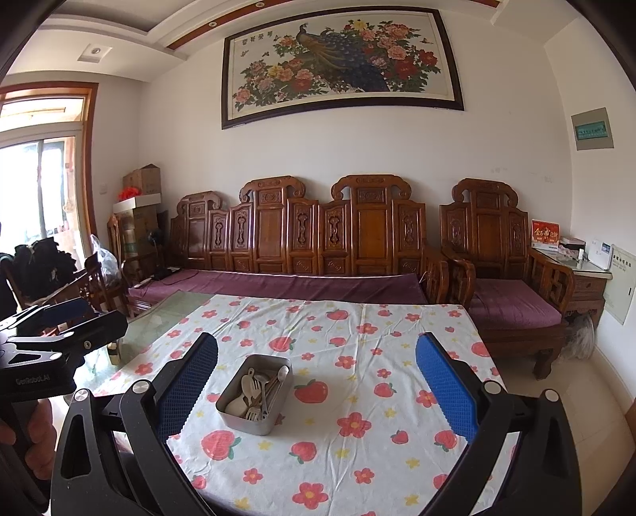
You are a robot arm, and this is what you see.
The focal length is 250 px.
Operator: Estimate how far from the lens the spot at (x=389, y=71) is. Answer in feet. Answer in JSON.
Robot: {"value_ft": 4.0}
Operator: I need to know if the spot at (x=110, y=239) is closer than 2 feet to the camera. Answer in JSON.
Robot: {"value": false}
Operator: Need to know how much deeper the spot at (x=141, y=198) is than the spot at (x=424, y=410). Answer in feet. Answer in JSON.
Robot: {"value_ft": 4.1}
Operator: I need to know: is the spot at (x=280, y=77) nearer the camera than the spot at (x=387, y=333) is? Answer in JSON.
Robot: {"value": false}
